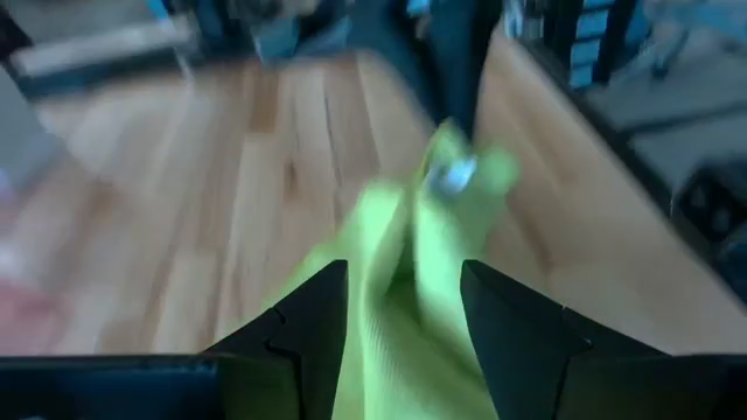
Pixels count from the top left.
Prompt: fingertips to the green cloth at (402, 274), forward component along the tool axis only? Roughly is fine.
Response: Something like 4 inches.

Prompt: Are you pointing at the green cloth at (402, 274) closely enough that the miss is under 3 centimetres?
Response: Nope.

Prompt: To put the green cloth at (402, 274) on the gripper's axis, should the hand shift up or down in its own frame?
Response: It's down.

